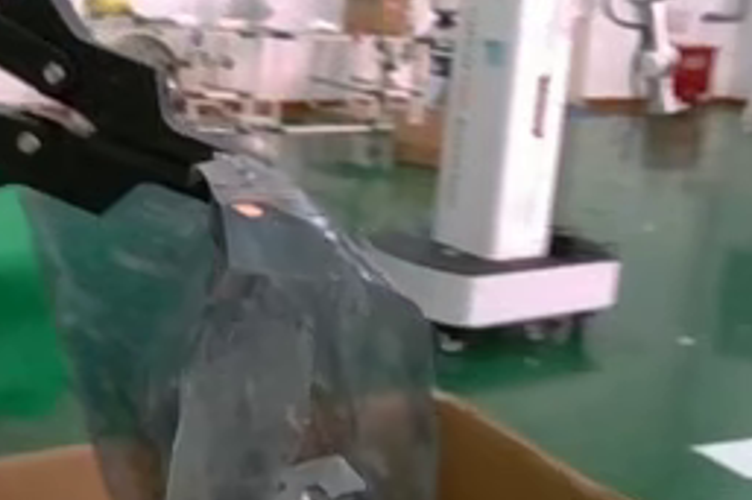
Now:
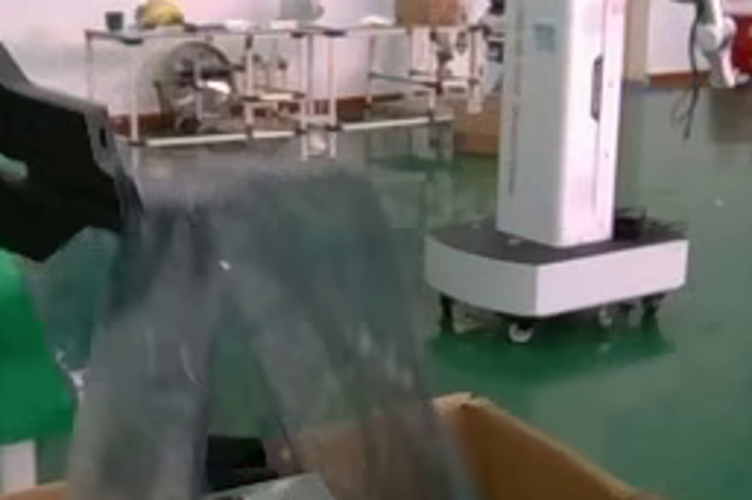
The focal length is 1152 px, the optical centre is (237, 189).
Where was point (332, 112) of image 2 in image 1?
[274, 114]
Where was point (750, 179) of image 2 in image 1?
[678, 206]
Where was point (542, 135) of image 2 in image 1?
[484, 149]
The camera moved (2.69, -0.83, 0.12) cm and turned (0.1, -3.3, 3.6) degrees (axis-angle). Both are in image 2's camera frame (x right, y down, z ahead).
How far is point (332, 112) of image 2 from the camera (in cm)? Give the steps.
Match in image 1: (274, 114)
Lens distortion: small
With the camera's turn undone = (274, 114) rotated by (-0.1, 3.3, -3.6) degrees = (336, 111)
Parallax in x = 336 - 332 = 4 px, too small to triangulate
Depth: about 607.7 cm
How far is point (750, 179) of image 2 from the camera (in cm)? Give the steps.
Match in image 1: (678, 206)
Lens distortion: small
With the camera's turn undone = (678, 206) rotated by (-0.1, 3.3, -3.6) degrees = (756, 178)
Parallax in x = 756 - 750 = 6 px, too small to triangulate
Depth: about 511.7 cm
